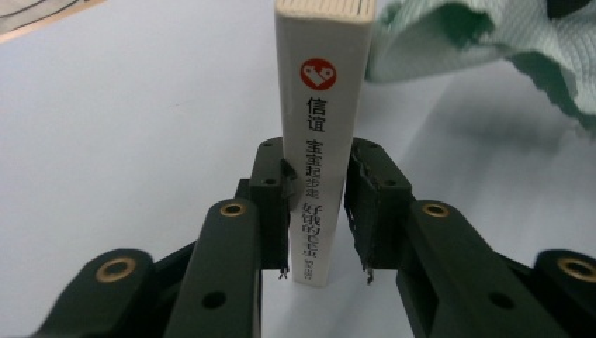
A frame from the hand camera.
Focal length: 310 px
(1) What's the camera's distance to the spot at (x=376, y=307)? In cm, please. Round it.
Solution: around 14cm
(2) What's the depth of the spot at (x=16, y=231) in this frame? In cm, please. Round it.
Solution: around 16cm
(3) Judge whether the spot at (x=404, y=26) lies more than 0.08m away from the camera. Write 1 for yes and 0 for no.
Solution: 1
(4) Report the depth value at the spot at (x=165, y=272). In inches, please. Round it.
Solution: around 3in
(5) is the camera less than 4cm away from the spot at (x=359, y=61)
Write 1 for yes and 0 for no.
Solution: 0
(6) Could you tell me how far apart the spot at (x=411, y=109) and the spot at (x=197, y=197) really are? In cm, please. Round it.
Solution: around 16cm
